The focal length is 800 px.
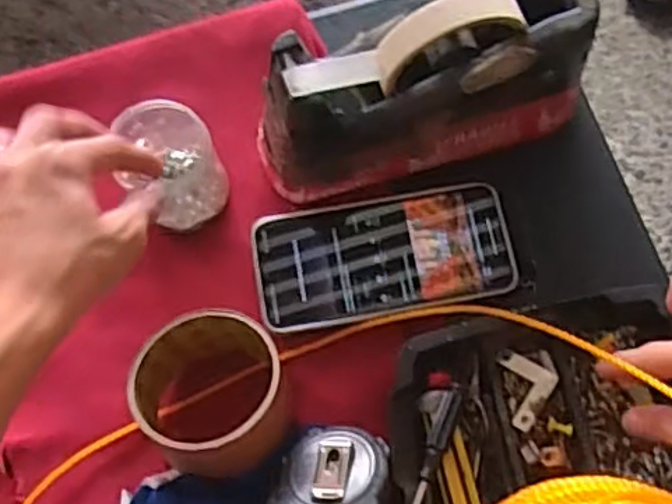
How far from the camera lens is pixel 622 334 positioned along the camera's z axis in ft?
1.553

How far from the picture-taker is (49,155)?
37.2 centimetres

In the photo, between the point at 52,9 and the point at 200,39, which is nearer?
the point at 200,39

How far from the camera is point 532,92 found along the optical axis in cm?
46.7

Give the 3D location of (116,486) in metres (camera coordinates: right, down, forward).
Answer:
(-0.130, 0.140, 0.486)

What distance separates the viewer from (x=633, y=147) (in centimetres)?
135.1

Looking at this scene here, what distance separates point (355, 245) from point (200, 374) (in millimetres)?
125

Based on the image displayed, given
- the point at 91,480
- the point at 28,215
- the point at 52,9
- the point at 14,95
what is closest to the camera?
the point at 28,215

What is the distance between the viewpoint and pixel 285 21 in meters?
0.559

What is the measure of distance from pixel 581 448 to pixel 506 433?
0.140 ft

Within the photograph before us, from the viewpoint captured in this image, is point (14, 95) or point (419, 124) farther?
point (14, 95)

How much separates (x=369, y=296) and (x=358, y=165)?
0.082 m

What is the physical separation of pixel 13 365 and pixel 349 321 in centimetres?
21.4

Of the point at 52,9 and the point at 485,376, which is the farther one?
the point at 52,9

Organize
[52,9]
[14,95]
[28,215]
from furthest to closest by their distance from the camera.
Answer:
[52,9], [14,95], [28,215]

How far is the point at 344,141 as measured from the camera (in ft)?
1.548

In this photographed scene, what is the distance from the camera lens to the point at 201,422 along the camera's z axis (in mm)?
493

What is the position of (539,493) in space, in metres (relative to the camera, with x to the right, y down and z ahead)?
(0.094, 0.111, 0.363)

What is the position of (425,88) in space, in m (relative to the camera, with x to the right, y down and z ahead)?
(0.051, -0.093, 0.455)

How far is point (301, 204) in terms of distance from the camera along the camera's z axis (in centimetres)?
52.1

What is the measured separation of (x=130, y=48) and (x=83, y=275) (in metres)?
0.250

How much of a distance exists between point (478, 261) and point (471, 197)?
0.144ft

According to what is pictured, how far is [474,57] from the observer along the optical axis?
454mm
